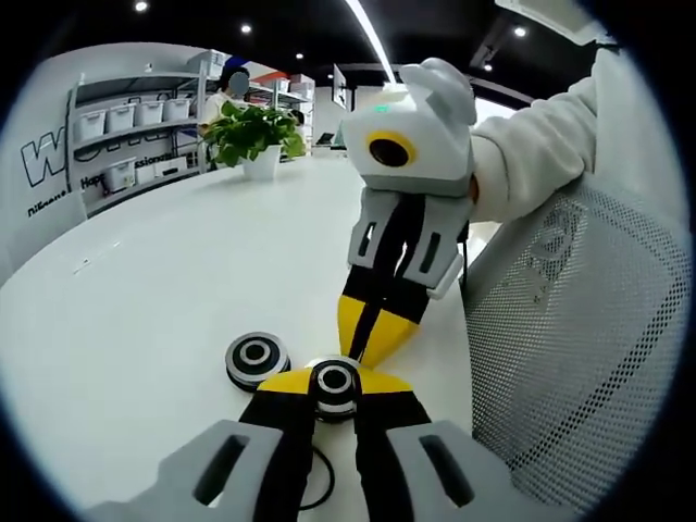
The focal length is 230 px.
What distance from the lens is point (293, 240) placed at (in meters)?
0.32

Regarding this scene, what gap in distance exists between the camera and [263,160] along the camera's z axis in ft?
2.35

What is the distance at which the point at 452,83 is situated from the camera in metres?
0.09

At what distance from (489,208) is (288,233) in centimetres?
27.4

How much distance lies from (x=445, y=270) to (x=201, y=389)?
0.576 ft

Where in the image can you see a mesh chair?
[564,325]

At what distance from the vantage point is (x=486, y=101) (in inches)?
143.10

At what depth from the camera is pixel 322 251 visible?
0.30 metres

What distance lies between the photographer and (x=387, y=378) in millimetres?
97

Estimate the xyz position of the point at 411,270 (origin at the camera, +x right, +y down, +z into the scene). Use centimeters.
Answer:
(4.1, 0.3, 13.5)

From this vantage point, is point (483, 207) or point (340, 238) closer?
point (483, 207)

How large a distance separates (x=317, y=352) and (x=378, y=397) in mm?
85

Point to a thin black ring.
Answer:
[319,479]

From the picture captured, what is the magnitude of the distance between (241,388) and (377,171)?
0.16m

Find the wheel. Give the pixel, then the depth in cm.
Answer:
(337, 384), 11.9 cm

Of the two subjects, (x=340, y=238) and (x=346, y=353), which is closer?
(x=346, y=353)

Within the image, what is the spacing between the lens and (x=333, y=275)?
0.25 metres

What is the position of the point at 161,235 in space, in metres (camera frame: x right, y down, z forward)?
(-0.345, -0.057, 0.335)

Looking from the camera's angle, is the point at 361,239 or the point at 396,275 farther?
the point at 361,239

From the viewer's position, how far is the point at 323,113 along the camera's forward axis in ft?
14.85
